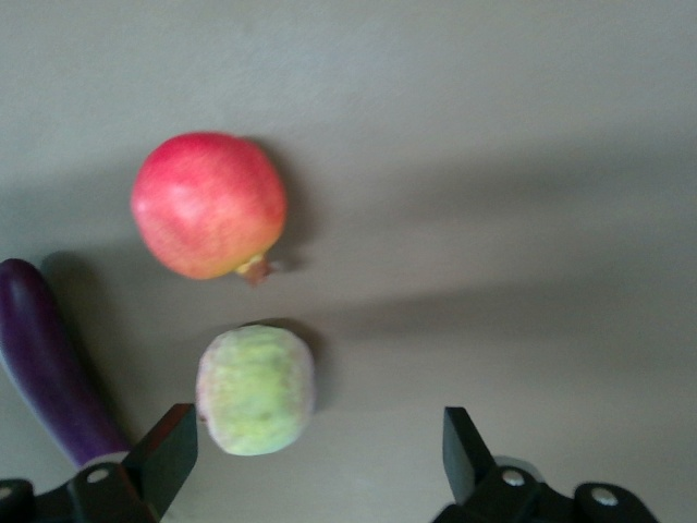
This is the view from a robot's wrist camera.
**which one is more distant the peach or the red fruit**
the peach

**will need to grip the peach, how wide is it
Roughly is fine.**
about 7 centimetres

